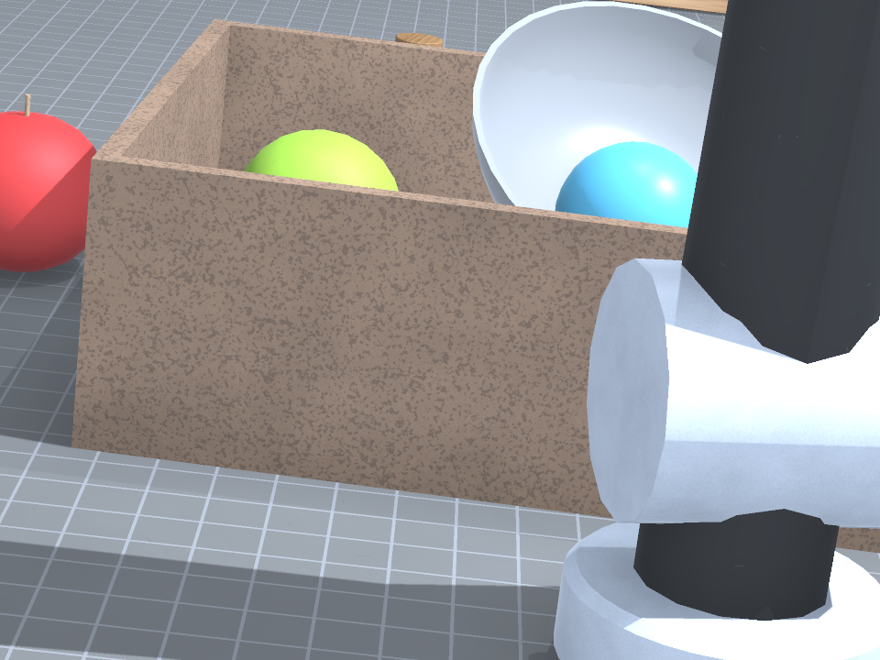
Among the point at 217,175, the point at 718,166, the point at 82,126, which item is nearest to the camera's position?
the point at 718,166

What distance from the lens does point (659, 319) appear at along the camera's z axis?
74.6cm

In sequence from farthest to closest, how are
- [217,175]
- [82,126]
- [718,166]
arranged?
[82,126]
[217,175]
[718,166]

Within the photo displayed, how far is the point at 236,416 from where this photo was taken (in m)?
0.937

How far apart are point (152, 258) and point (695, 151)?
283 mm

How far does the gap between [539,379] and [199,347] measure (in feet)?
0.441

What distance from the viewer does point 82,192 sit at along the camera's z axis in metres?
1.127

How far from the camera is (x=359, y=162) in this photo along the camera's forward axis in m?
1.123

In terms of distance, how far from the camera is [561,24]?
105.1 centimetres

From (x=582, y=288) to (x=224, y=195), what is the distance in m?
0.143

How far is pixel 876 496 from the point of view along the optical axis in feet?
2.504

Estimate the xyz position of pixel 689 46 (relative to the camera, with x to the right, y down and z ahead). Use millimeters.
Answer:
(114, -129, 1074)

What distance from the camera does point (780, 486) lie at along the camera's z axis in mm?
754

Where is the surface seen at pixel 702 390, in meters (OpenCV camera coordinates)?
(0.082, 0.019, 0.737)

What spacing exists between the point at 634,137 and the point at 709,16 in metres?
1.010

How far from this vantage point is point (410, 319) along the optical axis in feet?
3.017

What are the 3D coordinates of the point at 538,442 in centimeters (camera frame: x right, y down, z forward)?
(3.9, 4.4, 93.1)

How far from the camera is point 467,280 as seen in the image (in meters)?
0.913

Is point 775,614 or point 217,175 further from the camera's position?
point 217,175

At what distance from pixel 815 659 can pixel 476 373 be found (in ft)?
0.706

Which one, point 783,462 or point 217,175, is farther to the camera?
point 217,175

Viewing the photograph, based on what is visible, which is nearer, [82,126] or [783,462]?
[783,462]

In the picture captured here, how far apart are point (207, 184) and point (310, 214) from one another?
0.135ft
